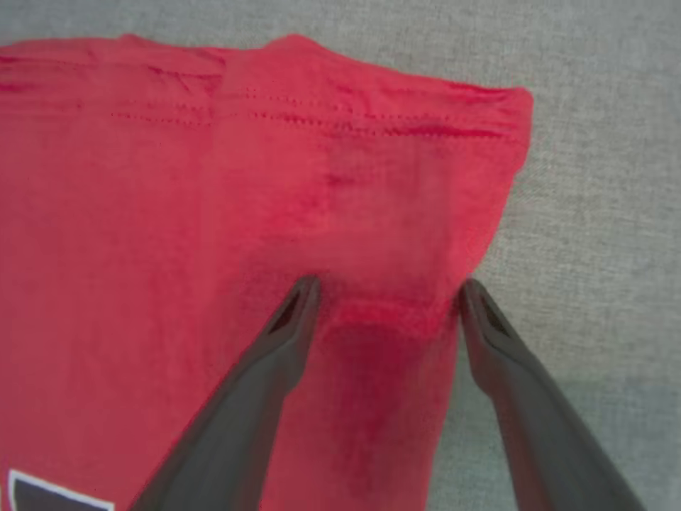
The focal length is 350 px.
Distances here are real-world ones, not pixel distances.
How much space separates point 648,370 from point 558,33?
0.12 m

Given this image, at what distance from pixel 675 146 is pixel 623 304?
5.5 cm

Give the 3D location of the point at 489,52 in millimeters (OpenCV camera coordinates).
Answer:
(52, -70, 114)

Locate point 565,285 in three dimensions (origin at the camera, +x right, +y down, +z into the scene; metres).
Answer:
(0.074, 0.010, 0.107)

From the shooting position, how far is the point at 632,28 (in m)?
0.11

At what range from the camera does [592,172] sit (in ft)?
0.35

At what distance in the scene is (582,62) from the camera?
10.9 cm

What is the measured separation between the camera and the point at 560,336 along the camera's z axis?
10.7 cm

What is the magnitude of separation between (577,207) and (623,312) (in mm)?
37

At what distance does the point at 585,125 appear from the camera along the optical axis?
4.29 inches

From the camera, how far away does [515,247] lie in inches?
4.30

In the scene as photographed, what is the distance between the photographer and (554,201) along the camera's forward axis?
110 mm

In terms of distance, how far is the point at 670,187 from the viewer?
101 millimetres

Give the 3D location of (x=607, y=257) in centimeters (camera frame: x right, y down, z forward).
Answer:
(8.8, 0.1, 10.5)

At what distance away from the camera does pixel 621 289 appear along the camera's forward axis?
0.10 m

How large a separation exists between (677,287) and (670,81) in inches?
2.73

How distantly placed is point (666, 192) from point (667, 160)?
11mm

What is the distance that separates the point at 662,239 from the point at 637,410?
0.06 m
